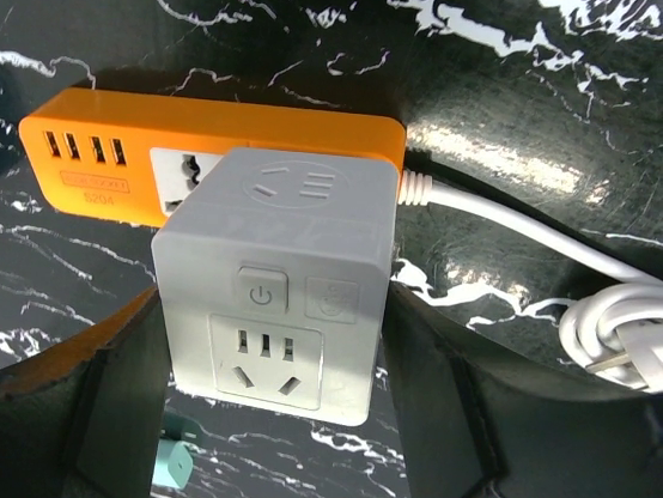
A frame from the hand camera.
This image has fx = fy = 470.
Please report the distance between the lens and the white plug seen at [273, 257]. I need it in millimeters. 109 millimeters.
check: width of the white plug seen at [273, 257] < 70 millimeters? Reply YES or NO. YES.
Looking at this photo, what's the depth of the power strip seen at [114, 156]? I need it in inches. 7.5 inches.
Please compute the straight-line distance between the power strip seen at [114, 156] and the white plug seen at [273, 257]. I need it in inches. 4.4 inches.
